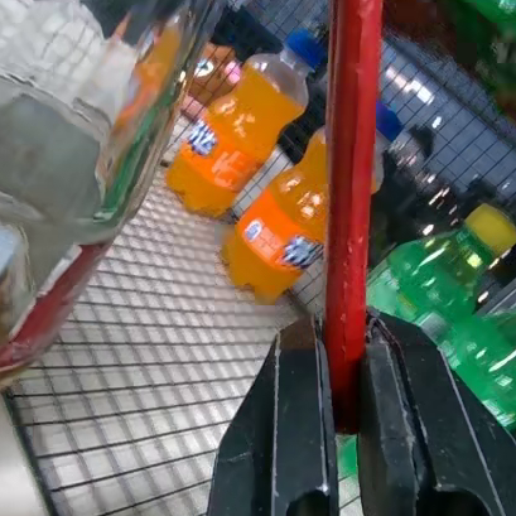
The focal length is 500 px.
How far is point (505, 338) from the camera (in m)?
0.253
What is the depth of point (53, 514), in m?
0.159
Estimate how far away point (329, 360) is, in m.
0.080
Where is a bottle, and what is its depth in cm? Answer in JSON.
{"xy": [232, 140], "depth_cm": 37.3}
